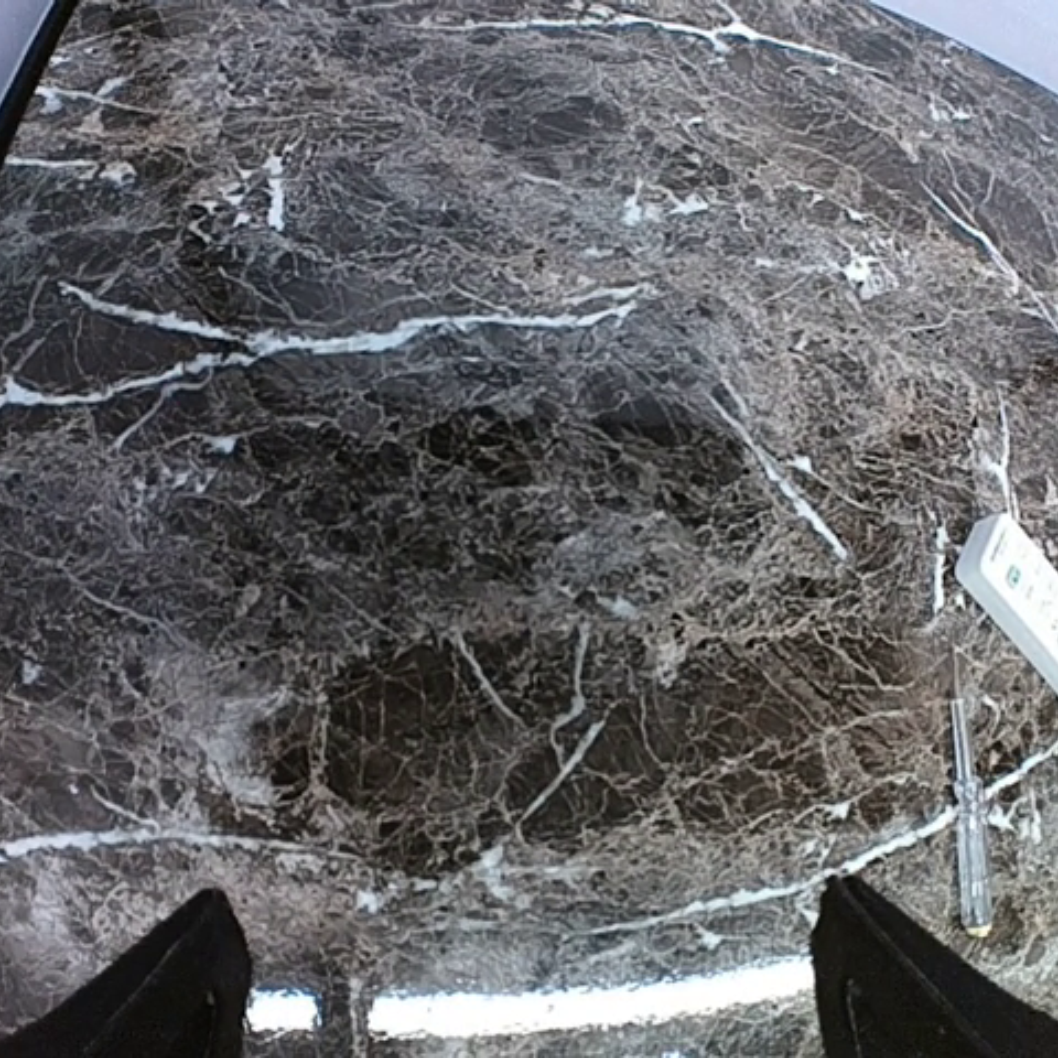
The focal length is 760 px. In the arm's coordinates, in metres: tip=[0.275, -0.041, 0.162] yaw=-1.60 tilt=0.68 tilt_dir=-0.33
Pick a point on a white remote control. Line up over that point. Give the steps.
White remote control: pixel (1006, 571)
Going straight down, the gripper lands at: (423, 799)
Offset right in the picture ~ 0.244 m
Offset up in the picture ~ 0.074 m
Picture right, in the arm's axes = (cos(yaw), sin(yaw)) = (cos(-1.60), sin(-1.60)) = (-0.029, -1.000)
Picture up, in the arm's axes = (-sin(yaw), cos(yaw)) = (1.000, -0.029)
Move = offset right * picture right + offset up * picture up = 0.244 * (-0.029, -1.000) + 0.074 * (1.000, -0.029) = (0.067, -0.246) m
Goal = tip + move = (0.275, -0.041) + (0.067, -0.246) = (0.342, -0.287) m
Length of the move = sqrt(0.067**2 + (-0.246)**2) = 0.255 m
Lined up before moving (within 0.02 m)? 0.255 >= 0.02, so no
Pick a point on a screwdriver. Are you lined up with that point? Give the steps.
Screwdriver: pixel (977, 904)
Going straight down, the gripper lands at: (423, 799)
Offset right in the picture ~ 0.241 m
Offset up in the picture ~ -0.075 m
Picture right, in the arm's axes = (cos(yaw), sin(yaw)) = (cos(-1.60), sin(-1.60)) = (-0.029, -1.000)
Picture up, in the arm's axes = (-sin(yaw), cos(yaw)) = (1.000, -0.029)
Move = offset right * picture right + offset up * picture up = 0.241 * (-0.029, -1.000) + (-0.075) * (1.000, -0.029) = (-0.082, -0.239) m
Goal = tip + move = (0.275, -0.041) + (-0.082, -0.239) = (0.193, -0.280) m
Length of the move = sqrt((-0.082)**2 + (-0.239)**2) = 0.253 m
Lined up (within 0.02 m)? 0.253 >= 0.02, so no
